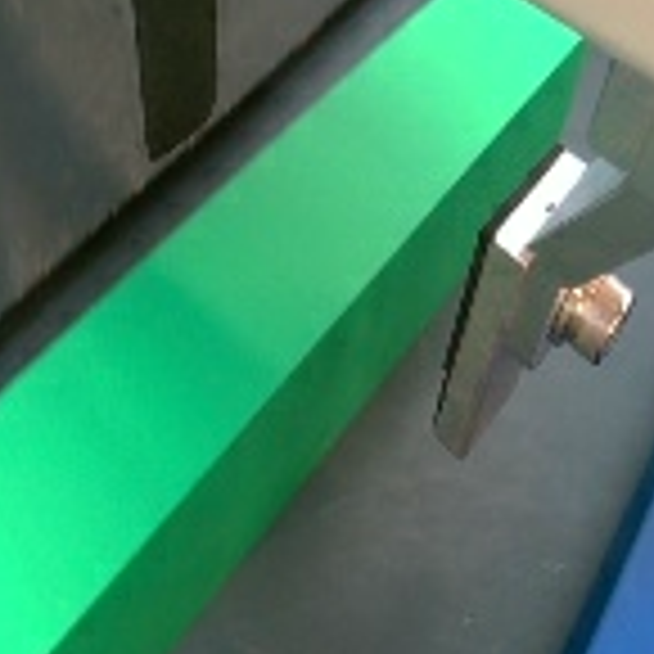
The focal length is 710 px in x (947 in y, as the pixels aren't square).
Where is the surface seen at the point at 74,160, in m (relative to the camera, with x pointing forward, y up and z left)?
(0.183, 0.033, 0.066)

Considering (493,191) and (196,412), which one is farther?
(493,191)

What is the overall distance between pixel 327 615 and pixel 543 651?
0.148 feet

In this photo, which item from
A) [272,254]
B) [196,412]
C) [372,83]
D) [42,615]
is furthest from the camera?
[372,83]

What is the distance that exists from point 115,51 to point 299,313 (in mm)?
91

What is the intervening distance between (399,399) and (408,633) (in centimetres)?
4.6

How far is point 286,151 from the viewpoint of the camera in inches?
6.45

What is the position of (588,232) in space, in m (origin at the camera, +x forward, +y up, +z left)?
(0.107, 0.010, -0.038)

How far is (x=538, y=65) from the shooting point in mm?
189

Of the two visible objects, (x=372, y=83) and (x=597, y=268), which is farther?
(x=372, y=83)

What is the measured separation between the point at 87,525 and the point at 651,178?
0.303ft

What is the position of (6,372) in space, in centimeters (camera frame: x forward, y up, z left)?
(17.1, -0.8, 8.1)

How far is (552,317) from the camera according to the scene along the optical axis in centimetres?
12.2

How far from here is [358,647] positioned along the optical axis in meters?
0.145

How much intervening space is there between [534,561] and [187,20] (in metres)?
0.114

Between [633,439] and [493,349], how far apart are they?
0.071m

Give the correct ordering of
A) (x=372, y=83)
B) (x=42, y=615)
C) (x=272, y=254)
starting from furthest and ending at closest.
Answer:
(x=372, y=83) > (x=272, y=254) > (x=42, y=615)

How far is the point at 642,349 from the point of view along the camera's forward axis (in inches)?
7.57

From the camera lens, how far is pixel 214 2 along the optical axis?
0.148 m

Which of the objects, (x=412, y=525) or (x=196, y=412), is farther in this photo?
(x=412, y=525)

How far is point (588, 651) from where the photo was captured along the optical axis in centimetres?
11.0

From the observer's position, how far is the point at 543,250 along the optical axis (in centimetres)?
11.2

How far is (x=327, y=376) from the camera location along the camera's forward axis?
0.146m
